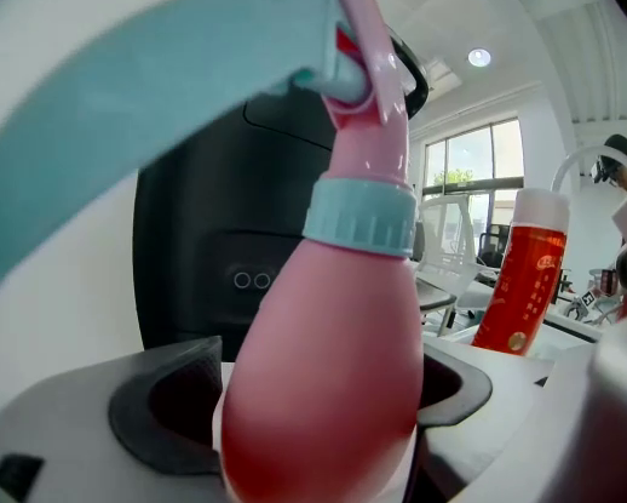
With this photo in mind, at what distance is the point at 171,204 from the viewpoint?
17.2 centimetres

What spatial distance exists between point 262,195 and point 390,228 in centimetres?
18.6

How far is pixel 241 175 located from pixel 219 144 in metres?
0.045

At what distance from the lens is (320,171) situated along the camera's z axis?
24.4cm

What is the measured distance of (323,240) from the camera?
6.6cm

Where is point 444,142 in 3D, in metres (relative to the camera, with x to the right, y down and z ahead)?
(4.283, -3.566, 4.736)

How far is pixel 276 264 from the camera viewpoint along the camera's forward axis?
0.774 feet

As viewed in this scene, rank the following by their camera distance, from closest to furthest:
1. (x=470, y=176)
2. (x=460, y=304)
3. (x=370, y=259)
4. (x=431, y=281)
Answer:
1. (x=370, y=259)
2. (x=460, y=304)
3. (x=431, y=281)
4. (x=470, y=176)

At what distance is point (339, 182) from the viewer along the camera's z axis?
6.6cm

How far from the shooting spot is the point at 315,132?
230 mm

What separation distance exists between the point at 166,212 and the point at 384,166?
0.220 meters

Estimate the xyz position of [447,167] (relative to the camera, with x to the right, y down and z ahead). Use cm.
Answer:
(424.3, -266.3, 479.7)

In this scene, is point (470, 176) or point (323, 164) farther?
point (470, 176)

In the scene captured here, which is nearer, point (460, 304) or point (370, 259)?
point (370, 259)

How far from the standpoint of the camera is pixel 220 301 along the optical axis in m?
0.210

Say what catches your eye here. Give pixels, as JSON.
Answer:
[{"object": "bottle", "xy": [334, 309]}]

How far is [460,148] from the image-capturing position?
429.5 cm

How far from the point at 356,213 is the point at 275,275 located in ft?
0.630
